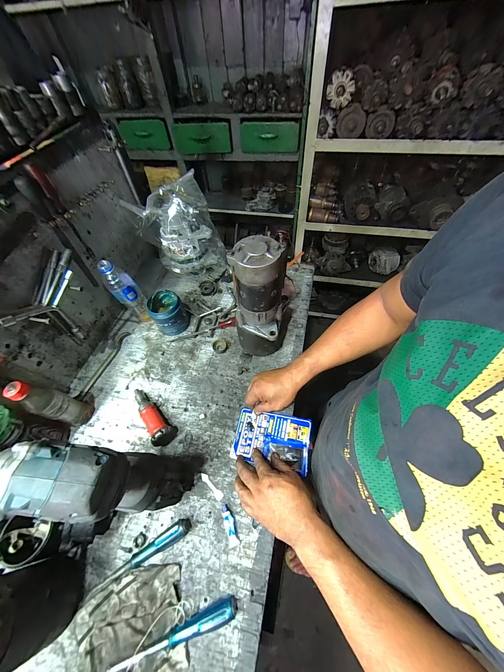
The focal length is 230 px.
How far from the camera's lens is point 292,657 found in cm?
90.4

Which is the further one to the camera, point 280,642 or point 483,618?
point 280,642

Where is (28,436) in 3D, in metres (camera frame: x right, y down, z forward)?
(-0.441, 0.197, 0.459)

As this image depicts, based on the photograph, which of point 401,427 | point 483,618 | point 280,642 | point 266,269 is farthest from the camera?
point 280,642

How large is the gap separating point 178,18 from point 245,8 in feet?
0.952

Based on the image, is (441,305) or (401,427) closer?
(441,305)

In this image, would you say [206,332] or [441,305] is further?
[206,332]

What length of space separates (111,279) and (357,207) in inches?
42.47

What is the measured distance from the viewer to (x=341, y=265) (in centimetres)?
137.1

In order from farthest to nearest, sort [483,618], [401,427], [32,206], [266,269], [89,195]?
[89,195]
[32,206]
[266,269]
[401,427]
[483,618]

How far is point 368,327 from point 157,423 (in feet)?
1.575

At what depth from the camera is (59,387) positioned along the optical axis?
1.917ft

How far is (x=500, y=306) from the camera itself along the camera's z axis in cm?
17.3

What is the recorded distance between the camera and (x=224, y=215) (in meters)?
1.584

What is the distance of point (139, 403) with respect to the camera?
56.0 cm

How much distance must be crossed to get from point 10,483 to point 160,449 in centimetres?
33.6

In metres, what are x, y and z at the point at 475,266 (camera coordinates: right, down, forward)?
(0.187, -0.058, 0.195)

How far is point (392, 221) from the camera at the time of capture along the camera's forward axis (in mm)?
1091

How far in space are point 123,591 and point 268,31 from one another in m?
2.049

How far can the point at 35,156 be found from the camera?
0.447 m

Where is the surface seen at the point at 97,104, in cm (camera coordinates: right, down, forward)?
(-82.1, -123.4, 124.0)

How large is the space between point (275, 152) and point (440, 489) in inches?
56.22

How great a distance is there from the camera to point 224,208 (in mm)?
1469
